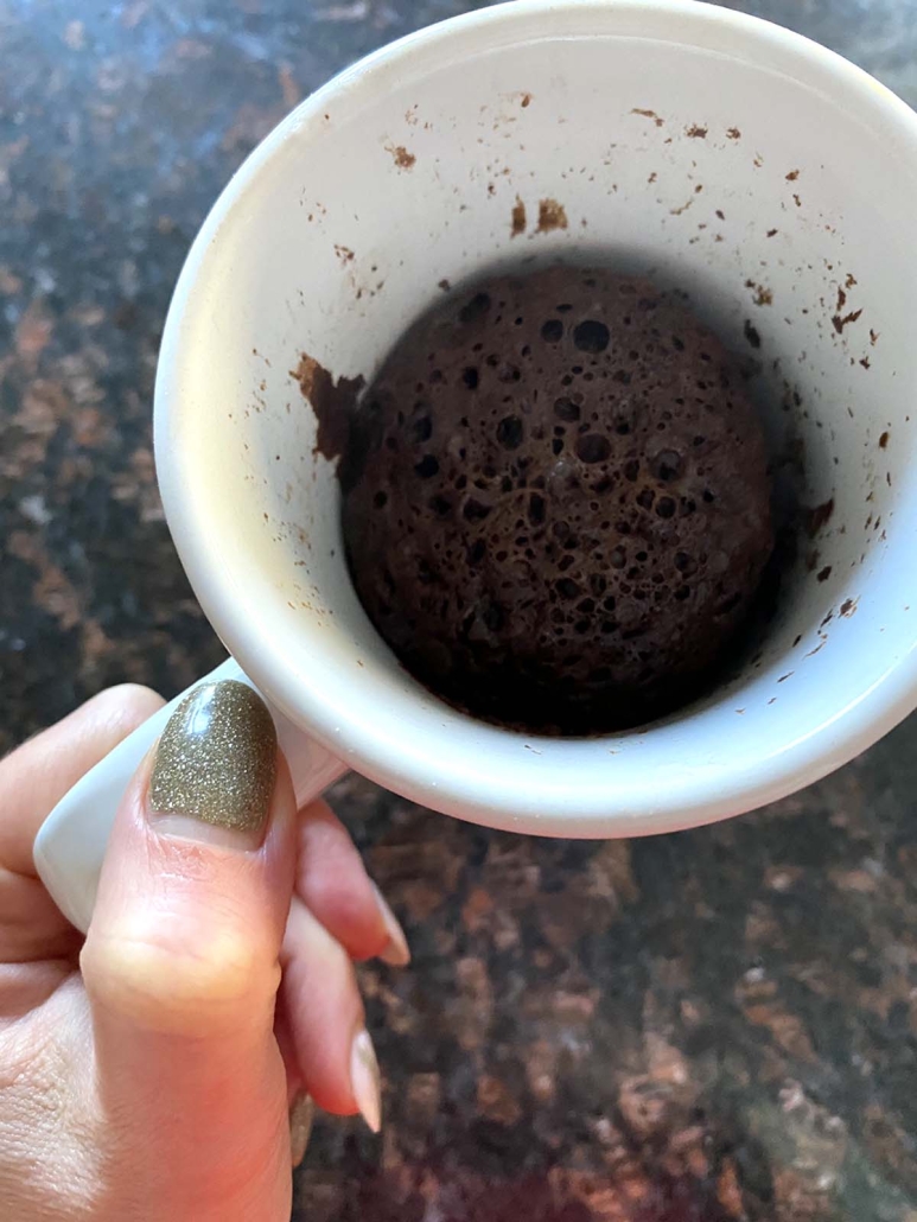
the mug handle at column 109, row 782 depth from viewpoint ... 17.6 cm
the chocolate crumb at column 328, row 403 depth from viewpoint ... 19.0 cm
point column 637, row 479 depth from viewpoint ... 19.0 cm
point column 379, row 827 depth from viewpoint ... 22.7 cm
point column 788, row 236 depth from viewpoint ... 18.2 cm
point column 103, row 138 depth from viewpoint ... 25.3 cm
